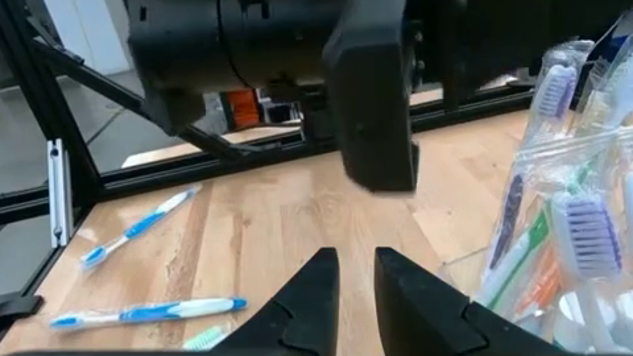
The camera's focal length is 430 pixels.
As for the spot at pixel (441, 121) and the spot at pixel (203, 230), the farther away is the spot at pixel (441, 121).
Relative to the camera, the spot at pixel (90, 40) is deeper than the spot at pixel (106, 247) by 3.985m.
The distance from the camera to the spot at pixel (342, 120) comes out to 0.112m.
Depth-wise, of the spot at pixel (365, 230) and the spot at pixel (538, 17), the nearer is the spot at pixel (538, 17).
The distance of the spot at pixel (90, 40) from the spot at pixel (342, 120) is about 5.187m.
